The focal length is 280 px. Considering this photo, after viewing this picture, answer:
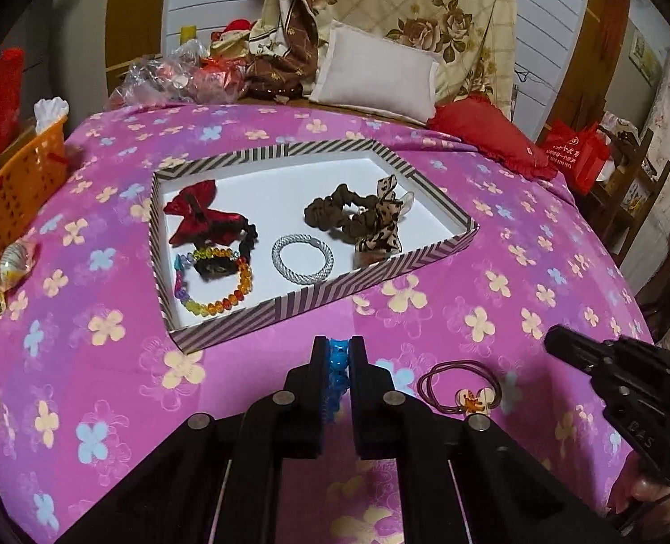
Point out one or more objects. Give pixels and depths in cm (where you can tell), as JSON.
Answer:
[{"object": "blue bead bracelet", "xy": [337, 368]}, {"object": "red bow", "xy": [197, 216], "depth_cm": 24.7}, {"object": "striped box", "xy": [322, 294], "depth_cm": 21.2}, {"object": "charm", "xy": [471, 403], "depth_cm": 18.8}, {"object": "white pillow", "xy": [376, 75], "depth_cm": 70.2}]

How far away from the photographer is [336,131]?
47.6cm

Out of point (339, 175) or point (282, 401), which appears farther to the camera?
point (339, 175)

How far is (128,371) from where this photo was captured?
0.16 metres

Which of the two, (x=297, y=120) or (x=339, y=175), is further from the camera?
(x=297, y=120)

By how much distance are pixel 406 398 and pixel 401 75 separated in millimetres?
955

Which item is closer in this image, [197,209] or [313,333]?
[313,333]

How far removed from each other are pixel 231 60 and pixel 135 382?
3.063ft

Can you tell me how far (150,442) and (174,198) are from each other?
0.26 meters

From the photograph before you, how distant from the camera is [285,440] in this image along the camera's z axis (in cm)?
6.6

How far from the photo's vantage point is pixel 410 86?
0.72m

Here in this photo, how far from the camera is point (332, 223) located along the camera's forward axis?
0.28 meters

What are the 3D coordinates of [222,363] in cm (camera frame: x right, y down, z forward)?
(-8.3, 6.7, 18.2)

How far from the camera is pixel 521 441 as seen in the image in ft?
0.54

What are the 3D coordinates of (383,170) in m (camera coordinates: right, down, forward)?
(0.075, -0.158, 0.403)

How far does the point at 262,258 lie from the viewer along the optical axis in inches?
9.85

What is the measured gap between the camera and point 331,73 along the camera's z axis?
2.315 feet

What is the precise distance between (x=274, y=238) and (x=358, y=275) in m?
0.10
